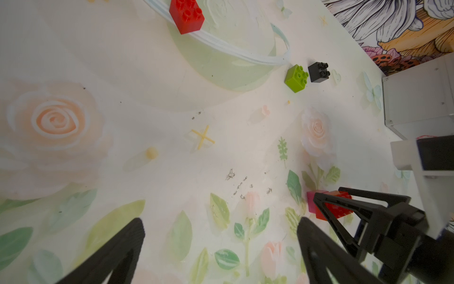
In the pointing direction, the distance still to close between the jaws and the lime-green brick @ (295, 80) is 23.0 cm.
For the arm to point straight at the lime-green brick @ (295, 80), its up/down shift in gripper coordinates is 4.6 cm up.
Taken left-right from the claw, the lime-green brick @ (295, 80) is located 13.0 cm right.
